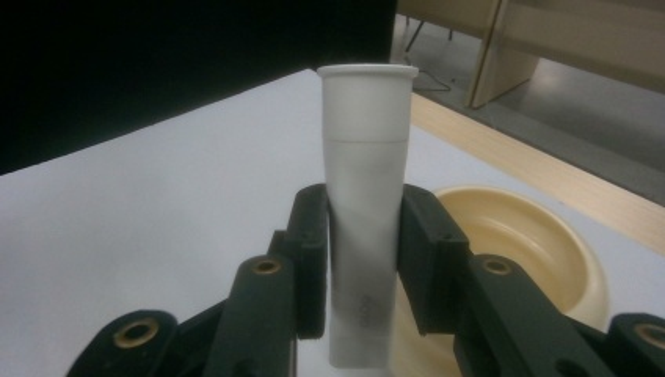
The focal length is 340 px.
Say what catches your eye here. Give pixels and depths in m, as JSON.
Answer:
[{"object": "tube", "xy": [366, 195], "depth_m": 0.077}]

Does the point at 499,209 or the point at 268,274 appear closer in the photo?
the point at 268,274

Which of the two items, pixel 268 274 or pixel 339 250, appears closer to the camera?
pixel 268 274

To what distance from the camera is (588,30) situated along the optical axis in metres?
1.27

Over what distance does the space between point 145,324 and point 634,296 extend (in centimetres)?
32.5

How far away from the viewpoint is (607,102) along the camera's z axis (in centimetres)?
177.1

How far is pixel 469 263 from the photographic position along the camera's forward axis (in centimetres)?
6.9

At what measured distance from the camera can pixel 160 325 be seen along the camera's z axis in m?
0.06

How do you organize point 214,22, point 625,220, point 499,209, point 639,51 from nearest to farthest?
point 499,209 < point 625,220 < point 214,22 < point 639,51

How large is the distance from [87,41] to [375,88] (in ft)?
2.48

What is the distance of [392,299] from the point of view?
0.09 m

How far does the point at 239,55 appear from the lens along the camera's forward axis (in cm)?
85.0

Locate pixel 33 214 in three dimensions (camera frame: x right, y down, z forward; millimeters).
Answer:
(-281, 25, 319)

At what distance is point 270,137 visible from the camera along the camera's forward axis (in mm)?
407

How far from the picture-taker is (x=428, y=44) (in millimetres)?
2244

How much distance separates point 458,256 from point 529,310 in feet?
0.05

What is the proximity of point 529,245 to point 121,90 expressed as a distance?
774mm

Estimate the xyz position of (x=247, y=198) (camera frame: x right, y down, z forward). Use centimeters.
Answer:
(-8.3, 1.0, 33.2)
